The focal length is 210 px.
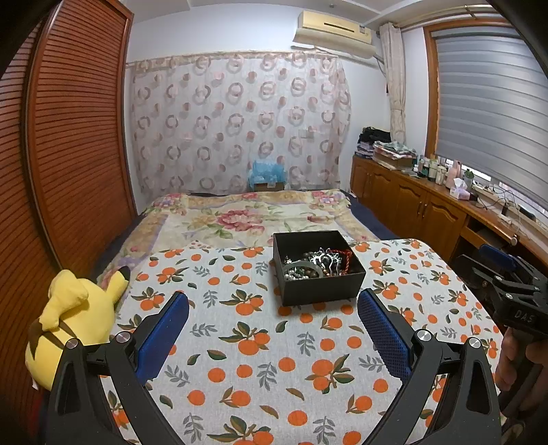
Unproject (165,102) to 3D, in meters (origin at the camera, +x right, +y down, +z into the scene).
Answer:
(-1.063, -1.289, 1.583)

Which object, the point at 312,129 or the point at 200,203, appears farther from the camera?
the point at 312,129

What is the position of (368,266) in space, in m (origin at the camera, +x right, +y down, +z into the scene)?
(0.190, 0.068, 0.392)

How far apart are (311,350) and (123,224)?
122.9 centimetres

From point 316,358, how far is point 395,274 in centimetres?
24.6

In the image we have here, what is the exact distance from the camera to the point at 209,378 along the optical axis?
20.1cm

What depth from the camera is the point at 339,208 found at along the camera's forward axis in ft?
4.52

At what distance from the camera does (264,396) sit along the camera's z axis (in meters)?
0.18

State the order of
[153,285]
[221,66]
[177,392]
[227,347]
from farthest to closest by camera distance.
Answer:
1. [221,66]
2. [153,285]
3. [227,347]
4. [177,392]

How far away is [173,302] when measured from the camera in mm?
95

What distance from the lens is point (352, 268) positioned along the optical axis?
33.6 cm

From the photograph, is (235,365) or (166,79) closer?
(235,365)

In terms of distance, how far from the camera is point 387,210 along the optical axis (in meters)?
1.73

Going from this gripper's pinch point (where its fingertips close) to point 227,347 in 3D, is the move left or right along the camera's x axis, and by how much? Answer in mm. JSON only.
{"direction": "left", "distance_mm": 61}

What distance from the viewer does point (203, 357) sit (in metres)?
0.23

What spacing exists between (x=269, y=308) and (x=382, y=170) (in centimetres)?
190.0

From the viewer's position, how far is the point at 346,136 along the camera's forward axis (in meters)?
2.08

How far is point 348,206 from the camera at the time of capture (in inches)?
55.00

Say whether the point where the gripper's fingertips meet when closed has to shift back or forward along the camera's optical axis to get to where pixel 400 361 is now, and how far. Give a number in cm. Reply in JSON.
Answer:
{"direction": "back", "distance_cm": 7.1}

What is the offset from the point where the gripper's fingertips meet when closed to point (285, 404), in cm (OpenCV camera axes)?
(1.4, 15.7, 4.6)

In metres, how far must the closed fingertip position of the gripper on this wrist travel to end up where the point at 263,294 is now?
0.21

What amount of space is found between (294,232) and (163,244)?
2.421 feet

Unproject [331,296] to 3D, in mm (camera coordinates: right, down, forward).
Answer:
(90, 100, 310)

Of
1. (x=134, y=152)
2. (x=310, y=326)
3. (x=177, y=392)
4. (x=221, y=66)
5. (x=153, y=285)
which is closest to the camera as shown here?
(x=177, y=392)

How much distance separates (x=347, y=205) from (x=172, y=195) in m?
1.25

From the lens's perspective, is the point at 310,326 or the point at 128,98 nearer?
the point at 310,326

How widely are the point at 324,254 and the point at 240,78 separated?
2.03 m
